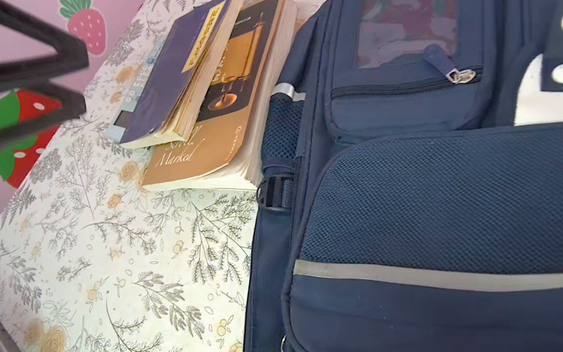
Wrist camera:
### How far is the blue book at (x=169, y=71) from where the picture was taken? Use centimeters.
38.5

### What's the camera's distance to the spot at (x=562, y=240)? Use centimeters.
14.1

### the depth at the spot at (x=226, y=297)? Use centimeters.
29.7

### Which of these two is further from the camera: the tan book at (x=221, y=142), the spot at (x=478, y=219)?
tan book at (x=221, y=142)

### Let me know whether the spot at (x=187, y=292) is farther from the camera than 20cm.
Yes

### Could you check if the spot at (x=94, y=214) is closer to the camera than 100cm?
Yes

